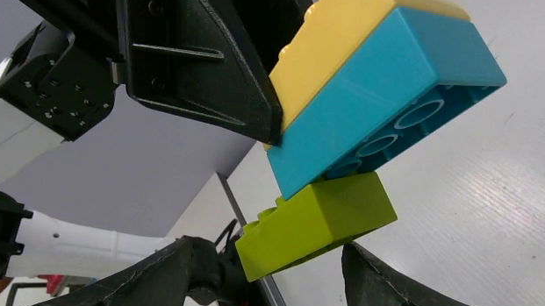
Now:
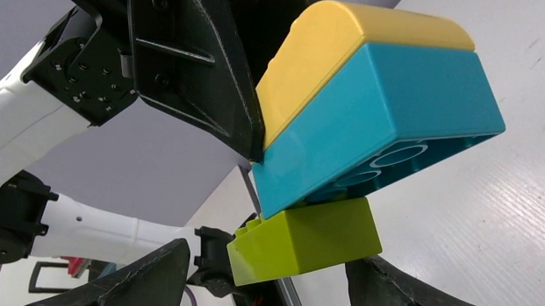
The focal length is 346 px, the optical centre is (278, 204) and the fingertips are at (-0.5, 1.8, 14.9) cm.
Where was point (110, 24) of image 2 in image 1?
[81, 40]
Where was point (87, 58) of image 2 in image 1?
[59, 74]
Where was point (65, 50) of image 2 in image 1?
[34, 67]
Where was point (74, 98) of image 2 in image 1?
[45, 114]
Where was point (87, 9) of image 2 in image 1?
[56, 24]
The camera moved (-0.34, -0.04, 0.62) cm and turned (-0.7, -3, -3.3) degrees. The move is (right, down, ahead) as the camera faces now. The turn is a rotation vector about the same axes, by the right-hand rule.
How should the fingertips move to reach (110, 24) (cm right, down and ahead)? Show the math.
Match in image 1: (81, 40)
Lens distortion: small
Without the rotation = (81, 40) rotated by (0.7, 3, 3.3) degrees = (113, 29)
Shift in y = 29 − 24 = 5 px, too small to triangulate
Depth by eye ≈ 21.1 cm
Right of the camera ≈ -10.4 cm
Down from the camera ≈ -11.2 cm
Offset = (right, down, depth) − fingertips = (-10.4, -11.2, 21.1) − (-0.5, 1.8, 14.9) = (-9.9, -13.0, 6.2) cm
Between the fingers? no
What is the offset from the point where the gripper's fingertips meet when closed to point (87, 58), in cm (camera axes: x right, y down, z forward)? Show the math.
Match in image 1: (59, 74)
Lens distortion: small
Without the rotation = (59, 74) rotated by (0.7, 3, 3.3) degrees = (90, 62)
Shift in y = 62 − 58 = 4 px, too small to triangulate
Depth by eye ≈ 21.9 cm
Right of the camera ≈ -12.3 cm
Down from the camera ≈ -9.4 cm
Offset = (right, down, depth) − fingertips = (-12.3, -9.4, 21.9) − (-0.5, 1.8, 14.9) = (-11.8, -11.2, 7.0) cm
Between the fingers? no
